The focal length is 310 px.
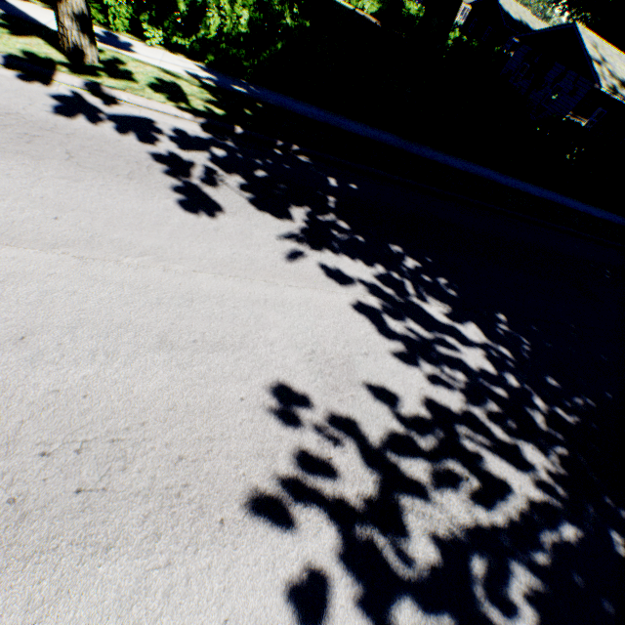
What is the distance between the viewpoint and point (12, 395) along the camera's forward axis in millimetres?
2744

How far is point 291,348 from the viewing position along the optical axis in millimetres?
4059

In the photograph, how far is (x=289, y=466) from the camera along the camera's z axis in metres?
3.19

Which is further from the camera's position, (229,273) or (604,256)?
(604,256)

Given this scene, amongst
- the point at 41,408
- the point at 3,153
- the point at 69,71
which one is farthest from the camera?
the point at 69,71

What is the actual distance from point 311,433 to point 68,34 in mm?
8503

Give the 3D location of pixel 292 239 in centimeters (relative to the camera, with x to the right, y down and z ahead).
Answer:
(-35, -126, 543)

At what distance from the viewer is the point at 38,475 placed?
8.19 feet

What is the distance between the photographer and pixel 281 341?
407 cm

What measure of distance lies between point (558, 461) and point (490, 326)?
236cm

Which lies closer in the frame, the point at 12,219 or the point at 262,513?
the point at 262,513

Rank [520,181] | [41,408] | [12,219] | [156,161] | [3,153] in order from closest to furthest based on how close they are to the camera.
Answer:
[41,408] → [12,219] → [3,153] → [156,161] → [520,181]

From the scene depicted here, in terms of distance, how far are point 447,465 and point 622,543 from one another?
2561mm

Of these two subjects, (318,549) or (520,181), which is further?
(520,181)

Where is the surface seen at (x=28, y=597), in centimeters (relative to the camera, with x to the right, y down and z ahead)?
(-192, 193, 212)

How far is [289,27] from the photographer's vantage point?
8.13m

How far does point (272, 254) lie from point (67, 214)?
2761 mm

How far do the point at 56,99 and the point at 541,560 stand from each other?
32.4 ft

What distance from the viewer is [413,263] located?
6.32 m

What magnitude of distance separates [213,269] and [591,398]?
22.5 feet

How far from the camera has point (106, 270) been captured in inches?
150

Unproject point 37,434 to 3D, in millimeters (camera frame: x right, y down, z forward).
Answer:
(-2328, 1030, 2646)

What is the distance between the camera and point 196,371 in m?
3.44
